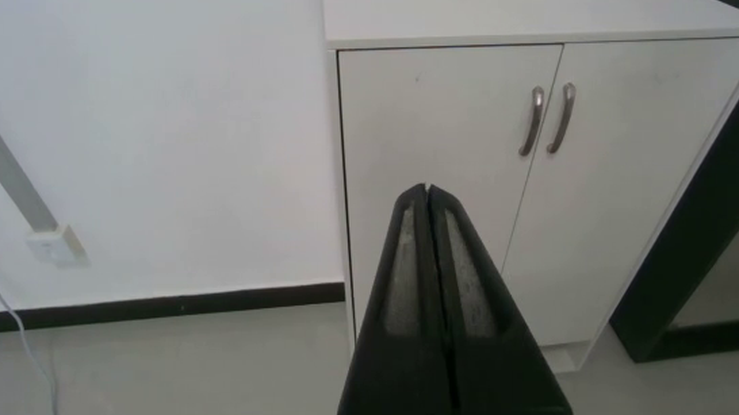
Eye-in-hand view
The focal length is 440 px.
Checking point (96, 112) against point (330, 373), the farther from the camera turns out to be point (330, 373).
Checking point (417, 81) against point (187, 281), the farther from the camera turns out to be point (187, 281).
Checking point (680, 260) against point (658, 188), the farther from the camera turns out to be point (680, 260).
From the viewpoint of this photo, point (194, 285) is 1.10 m away.
